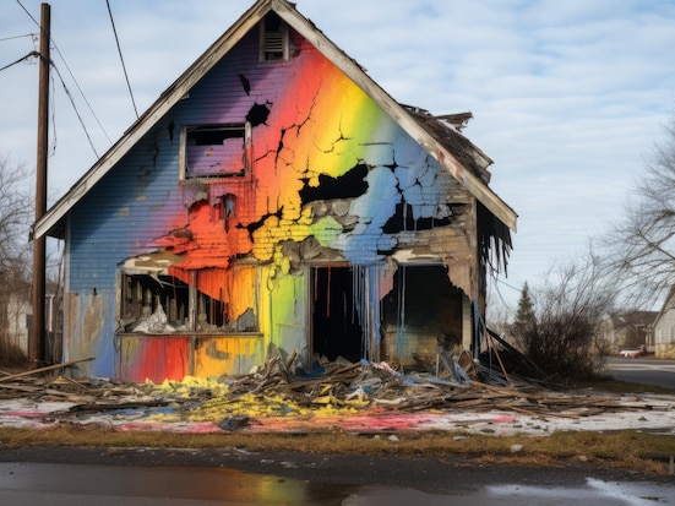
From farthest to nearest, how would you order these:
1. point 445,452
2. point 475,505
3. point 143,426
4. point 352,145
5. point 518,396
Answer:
point 352,145
point 518,396
point 143,426
point 445,452
point 475,505

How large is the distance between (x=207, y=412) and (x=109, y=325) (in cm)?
519

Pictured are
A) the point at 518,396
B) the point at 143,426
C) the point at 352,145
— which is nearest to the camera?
the point at 143,426

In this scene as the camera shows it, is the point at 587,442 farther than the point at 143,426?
No

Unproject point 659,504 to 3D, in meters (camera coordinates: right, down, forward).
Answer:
(2.53, 1.97, 6.28)

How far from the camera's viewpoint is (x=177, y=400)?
13.3 meters

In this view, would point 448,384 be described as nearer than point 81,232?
Yes

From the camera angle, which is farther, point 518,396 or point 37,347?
point 37,347

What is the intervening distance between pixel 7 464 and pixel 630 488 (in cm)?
595

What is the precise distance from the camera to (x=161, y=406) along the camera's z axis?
1272cm

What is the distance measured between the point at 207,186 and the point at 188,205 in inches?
21.6

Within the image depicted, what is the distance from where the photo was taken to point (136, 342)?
16.2m

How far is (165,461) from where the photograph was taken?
8.08 meters

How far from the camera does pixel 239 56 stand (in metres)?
16.3

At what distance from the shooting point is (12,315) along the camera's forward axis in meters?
52.7

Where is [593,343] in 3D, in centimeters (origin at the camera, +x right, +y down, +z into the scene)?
(691, 245, 2157)

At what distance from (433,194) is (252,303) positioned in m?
4.18

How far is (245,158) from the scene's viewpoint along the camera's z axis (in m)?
16.2

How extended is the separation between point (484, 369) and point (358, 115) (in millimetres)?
5545

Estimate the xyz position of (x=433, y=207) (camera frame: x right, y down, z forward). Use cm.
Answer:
(185, -88, 1545)

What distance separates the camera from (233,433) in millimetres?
9782

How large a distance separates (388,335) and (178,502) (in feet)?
42.0

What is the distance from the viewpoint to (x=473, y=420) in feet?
35.9
